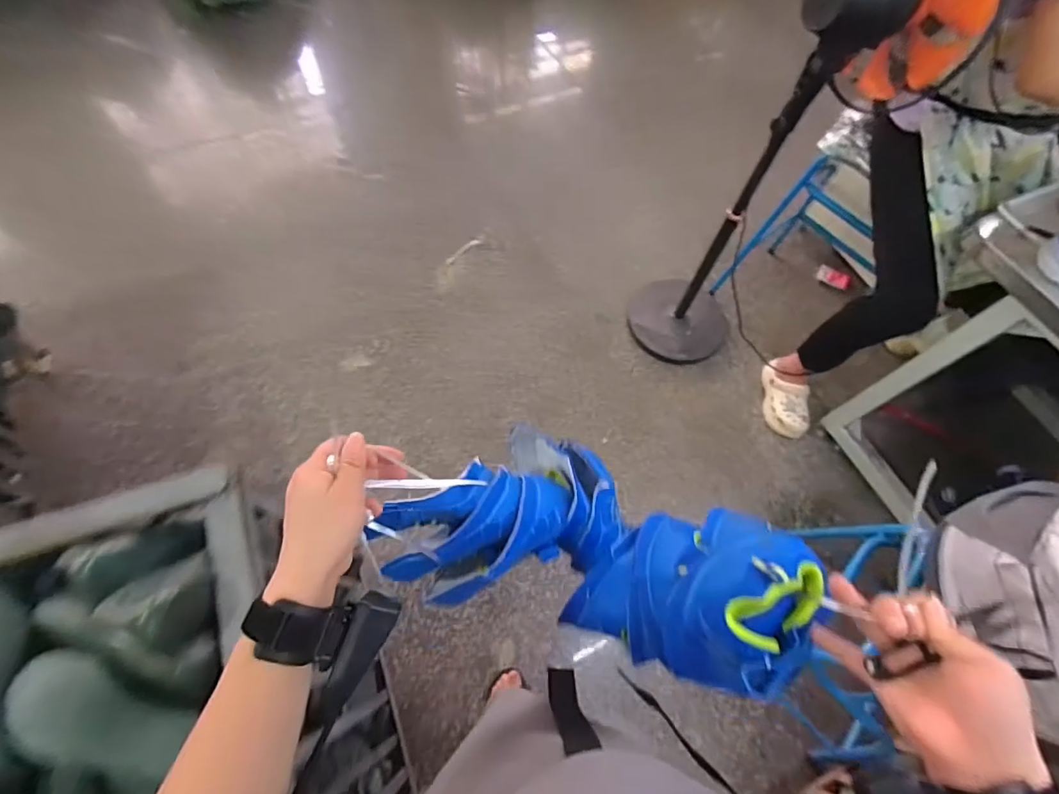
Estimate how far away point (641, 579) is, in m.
0.391
